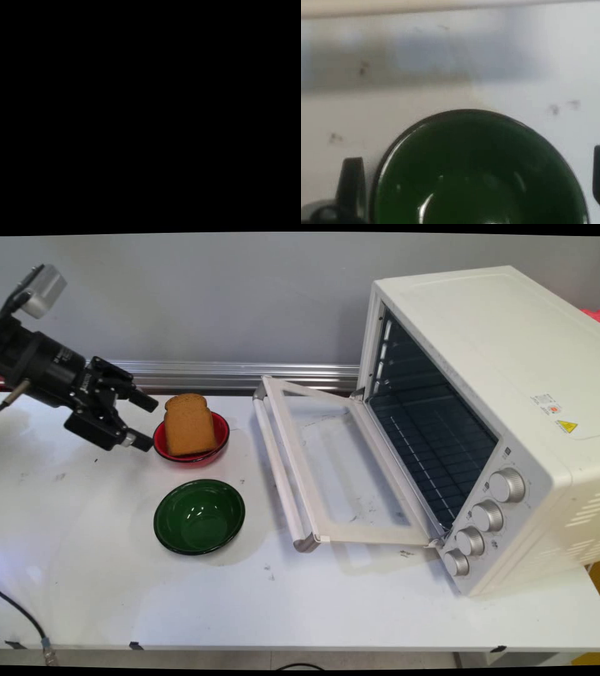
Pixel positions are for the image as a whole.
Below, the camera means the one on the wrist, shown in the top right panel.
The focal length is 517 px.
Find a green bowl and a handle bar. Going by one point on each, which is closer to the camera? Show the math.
Green bowl: at (480, 179), depth ≈ 42.7 cm
Handle bar: at (382, 3), depth ≈ 36.7 cm
Comparison: 36.7 < 42.7
Closer: handle bar
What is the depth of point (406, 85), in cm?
47.4
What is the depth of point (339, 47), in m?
0.491
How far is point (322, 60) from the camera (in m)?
0.485
